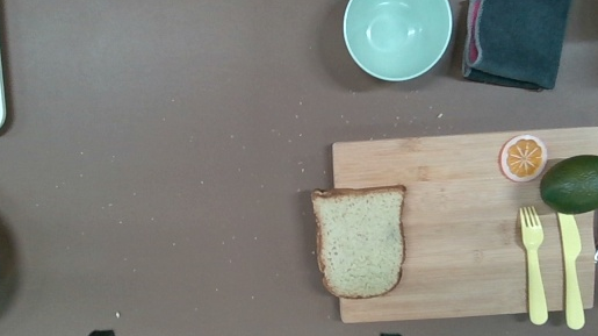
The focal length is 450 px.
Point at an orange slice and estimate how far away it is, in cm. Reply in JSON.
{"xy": [521, 157], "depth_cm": 54.7}
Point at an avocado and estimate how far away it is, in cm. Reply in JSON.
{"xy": [581, 183], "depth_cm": 49.8}
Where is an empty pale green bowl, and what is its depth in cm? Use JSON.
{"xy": [396, 24], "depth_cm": 52.9}
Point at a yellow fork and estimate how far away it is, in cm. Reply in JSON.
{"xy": [534, 265], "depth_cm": 56.8}
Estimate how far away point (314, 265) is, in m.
0.60
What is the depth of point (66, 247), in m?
0.60
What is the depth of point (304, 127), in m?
0.57
